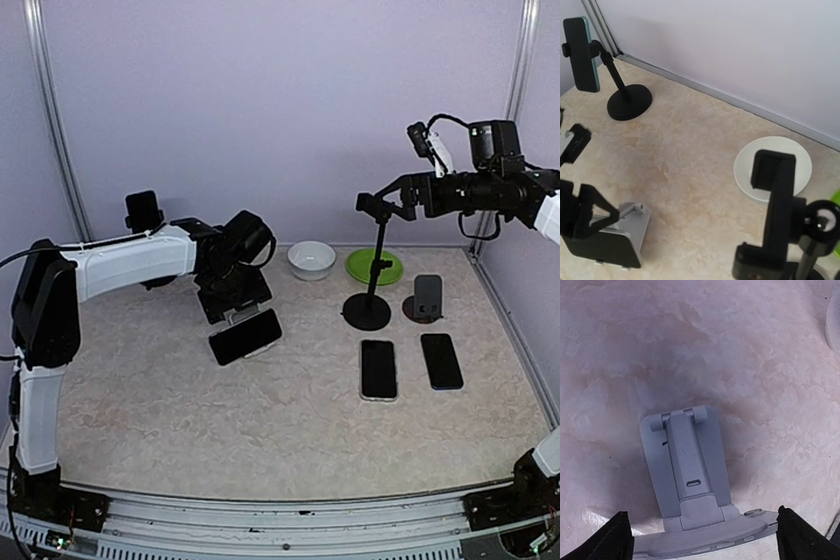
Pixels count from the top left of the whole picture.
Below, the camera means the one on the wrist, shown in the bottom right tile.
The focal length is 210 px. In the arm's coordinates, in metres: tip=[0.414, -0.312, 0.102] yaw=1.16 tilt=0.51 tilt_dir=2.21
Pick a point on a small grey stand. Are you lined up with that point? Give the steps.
Small grey stand: at (687, 465)
Where the gripper would land: (676, 474)
Offset right in the picture ≈ 0.000 m
Offset up in the picture ≈ 0.021 m
Picture right, in the arm's axes = (cos(yaw), sin(yaw)) = (cos(1.16), sin(1.16)) = (0.399, 0.917)
Picture up, in the arm's axes = (-sin(yaw), cos(yaw)) = (-0.917, 0.399)
Move = offset right × picture right + offset up × picture up = 0.000 × (0.399, 0.917) + 0.021 × (-0.917, 0.399) = (-0.019, 0.008) m
New position = tip + move = (0.414, -0.312) + (-0.019, 0.008) = (0.395, -0.304) m
Length of the move = √((-0.019)² + 0.008²) = 0.021 m
Lined up (within 0.02 m)? 0.021 ≥ 0.02, so no
